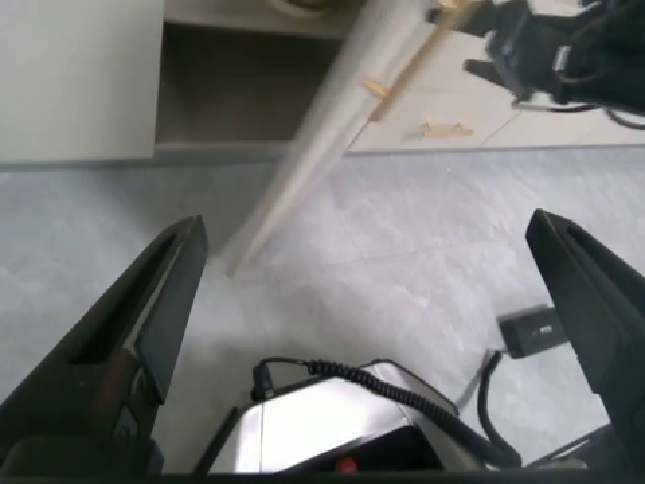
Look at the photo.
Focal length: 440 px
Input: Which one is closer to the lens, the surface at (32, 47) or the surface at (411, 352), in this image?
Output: The surface at (32, 47)
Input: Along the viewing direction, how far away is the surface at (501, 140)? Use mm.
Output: 1140 mm
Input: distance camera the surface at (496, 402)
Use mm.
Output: 965 mm
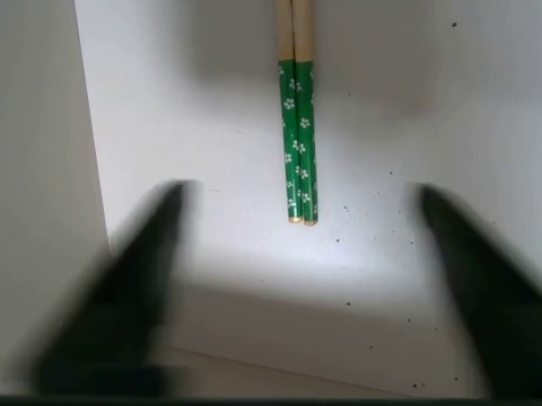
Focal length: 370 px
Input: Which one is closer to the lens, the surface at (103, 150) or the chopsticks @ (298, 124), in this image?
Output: The chopsticks @ (298, 124)
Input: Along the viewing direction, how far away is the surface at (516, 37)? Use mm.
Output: 137 mm
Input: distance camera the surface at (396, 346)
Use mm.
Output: 200 mm
